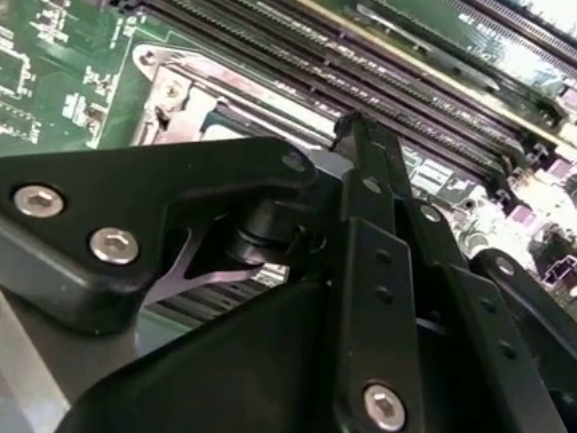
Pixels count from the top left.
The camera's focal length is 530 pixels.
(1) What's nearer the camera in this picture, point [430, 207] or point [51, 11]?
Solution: The closer one is point [430, 207].
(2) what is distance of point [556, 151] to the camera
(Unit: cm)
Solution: Approximately 16.4 centimeters.
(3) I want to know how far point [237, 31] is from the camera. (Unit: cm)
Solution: It's about 17.0 centimeters away.
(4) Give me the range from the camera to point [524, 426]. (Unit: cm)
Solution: About 7.0 centimeters from the camera.
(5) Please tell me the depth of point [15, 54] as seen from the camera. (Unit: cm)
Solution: 18.7 centimeters, roughly.
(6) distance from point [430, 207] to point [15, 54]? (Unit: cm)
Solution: They're about 15.2 centimeters apart.
